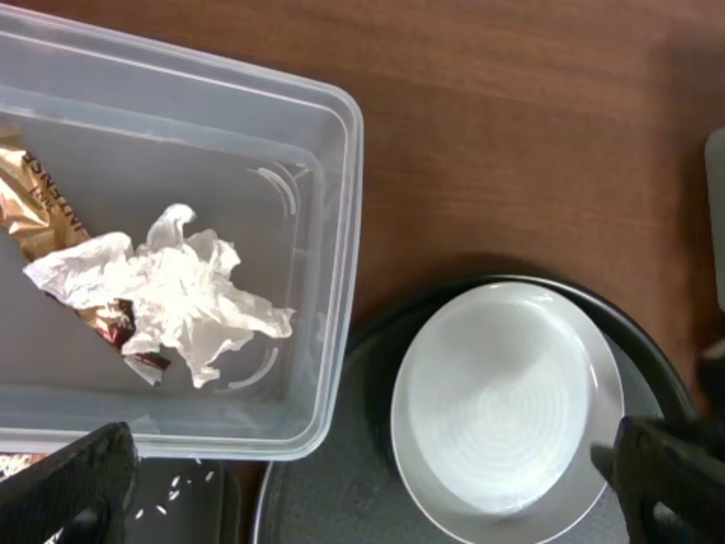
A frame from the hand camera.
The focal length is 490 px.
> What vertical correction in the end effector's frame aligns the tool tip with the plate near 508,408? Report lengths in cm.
18.2 centimetres down
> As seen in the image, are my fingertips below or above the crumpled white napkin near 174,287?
below
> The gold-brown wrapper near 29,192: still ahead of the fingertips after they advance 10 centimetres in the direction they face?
yes
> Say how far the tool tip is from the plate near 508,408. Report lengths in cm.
approximately 29.8 centimetres
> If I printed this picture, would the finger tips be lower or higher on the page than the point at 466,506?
higher
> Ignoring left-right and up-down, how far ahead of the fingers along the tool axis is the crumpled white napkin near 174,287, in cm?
approximately 17.3 centimetres
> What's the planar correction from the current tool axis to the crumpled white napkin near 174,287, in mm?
115 millimetres left; 57 millimetres down
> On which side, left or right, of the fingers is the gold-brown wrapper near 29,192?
left
